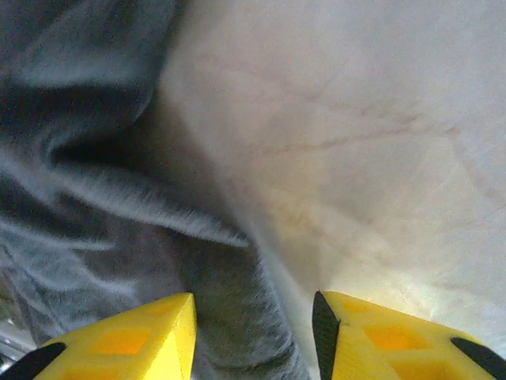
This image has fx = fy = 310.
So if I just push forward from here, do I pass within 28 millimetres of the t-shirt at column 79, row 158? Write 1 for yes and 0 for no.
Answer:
0
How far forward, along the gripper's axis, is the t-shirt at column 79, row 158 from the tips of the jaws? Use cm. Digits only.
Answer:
1.5
